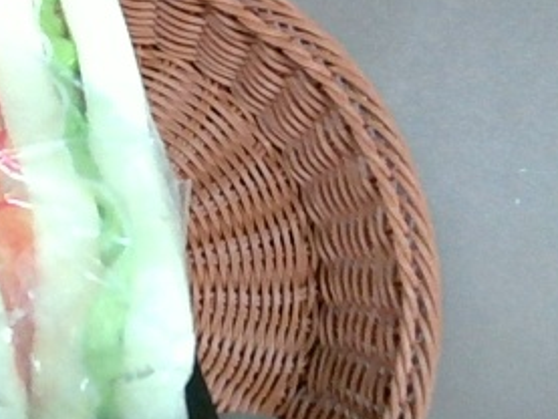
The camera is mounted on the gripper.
Input: Please report the distance between the lens and the point at (x=438, y=190). (in m)
Output: I'd say 0.366 m.
Input: Let me know the depth of the point at (x=57, y=311). (in m)
Output: The camera is 0.122 m from the point at (x=57, y=311).
Input: What is the distance between the camera and the point at (x=17, y=210) (m)?
Output: Its depth is about 0.124 m.
